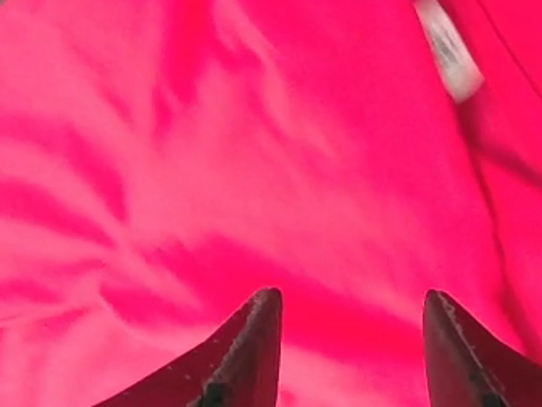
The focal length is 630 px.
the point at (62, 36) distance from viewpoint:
26.2 cm
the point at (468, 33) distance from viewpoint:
19.4 cm
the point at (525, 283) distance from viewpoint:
21.6 cm
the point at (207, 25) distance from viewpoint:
23.0 cm
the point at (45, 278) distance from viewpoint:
31.9 cm
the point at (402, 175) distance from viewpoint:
21.9 cm
